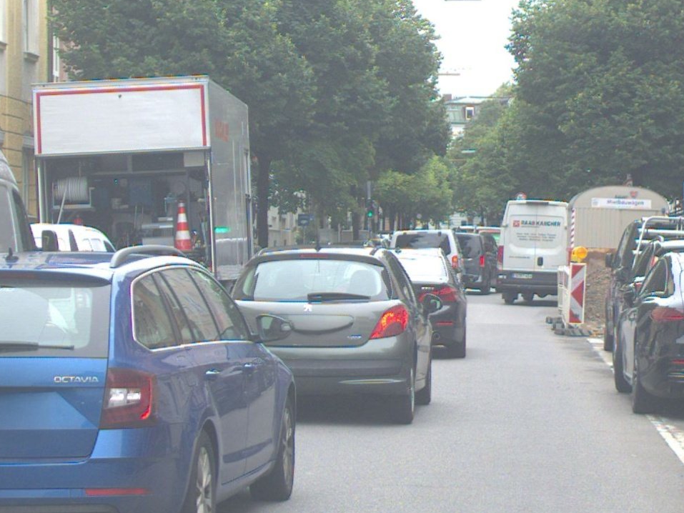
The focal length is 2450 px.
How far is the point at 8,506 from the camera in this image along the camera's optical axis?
10.2 meters

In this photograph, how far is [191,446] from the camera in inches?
416

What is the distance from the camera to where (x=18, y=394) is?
1025 centimetres

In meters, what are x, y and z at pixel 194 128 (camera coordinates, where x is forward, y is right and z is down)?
(34.89, -2.10, -1.80)

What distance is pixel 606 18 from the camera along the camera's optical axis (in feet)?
221

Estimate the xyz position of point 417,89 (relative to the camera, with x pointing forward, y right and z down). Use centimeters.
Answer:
(6543, 203, -443)

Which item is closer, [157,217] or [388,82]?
[157,217]

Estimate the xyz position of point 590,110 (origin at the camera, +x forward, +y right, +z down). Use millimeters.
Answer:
(66654, 6740, -3946)

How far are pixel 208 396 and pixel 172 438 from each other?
0.28 metres

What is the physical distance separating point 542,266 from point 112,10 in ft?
47.7

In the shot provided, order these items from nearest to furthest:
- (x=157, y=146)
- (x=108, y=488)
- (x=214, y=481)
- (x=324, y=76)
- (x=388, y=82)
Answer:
(x=108, y=488) → (x=214, y=481) → (x=157, y=146) → (x=324, y=76) → (x=388, y=82)

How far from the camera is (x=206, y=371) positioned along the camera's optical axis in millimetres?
11080

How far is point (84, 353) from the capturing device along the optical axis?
33.8ft

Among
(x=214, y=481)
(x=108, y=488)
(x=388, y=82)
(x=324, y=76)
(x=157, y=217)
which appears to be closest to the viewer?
(x=108, y=488)

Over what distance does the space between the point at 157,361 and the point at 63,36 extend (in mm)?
48222

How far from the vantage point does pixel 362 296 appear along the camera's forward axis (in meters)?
19.7

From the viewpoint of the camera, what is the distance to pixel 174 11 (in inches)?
2060

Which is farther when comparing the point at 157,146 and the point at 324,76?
the point at 324,76

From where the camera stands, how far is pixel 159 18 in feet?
171

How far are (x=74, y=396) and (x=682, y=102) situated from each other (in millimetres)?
57477

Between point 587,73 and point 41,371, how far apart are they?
5807 centimetres

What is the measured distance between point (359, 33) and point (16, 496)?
4321 centimetres

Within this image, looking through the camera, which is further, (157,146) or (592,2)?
(592,2)
